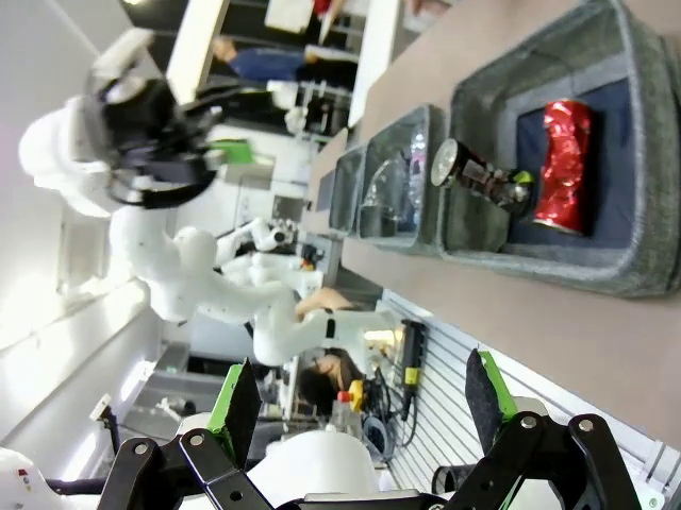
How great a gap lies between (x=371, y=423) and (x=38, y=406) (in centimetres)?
244.0

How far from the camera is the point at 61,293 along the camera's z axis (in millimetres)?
2428

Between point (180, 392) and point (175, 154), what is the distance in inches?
206.37

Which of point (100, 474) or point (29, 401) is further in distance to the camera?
point (100, 474)

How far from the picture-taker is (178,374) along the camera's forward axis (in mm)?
5256

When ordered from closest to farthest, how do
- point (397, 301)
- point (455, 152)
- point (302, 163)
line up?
point (455, 152)
point (397, 301)
point (302, 163)

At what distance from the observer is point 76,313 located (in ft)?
8.687

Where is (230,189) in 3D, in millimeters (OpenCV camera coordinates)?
(-1826, -1268, 6319)

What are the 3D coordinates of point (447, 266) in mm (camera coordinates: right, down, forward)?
(168, 2, 588)

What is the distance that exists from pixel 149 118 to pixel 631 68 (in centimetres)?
41.4

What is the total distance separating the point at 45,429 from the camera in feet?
6.753

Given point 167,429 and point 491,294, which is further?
point 167,429

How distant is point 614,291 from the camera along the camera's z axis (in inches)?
9.91

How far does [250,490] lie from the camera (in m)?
0.079

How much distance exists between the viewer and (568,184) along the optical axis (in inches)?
12.08

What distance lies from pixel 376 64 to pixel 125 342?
4.064m

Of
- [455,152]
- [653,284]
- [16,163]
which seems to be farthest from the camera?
[16,163]

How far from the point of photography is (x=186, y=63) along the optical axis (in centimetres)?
551.1

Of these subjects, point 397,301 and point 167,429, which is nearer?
point 397,301

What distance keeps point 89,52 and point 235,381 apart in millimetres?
3164

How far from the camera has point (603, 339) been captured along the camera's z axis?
0.283 meters

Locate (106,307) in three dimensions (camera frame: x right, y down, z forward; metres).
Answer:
(-2.297, 0.423, 3.379)

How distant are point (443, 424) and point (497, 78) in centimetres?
68.6
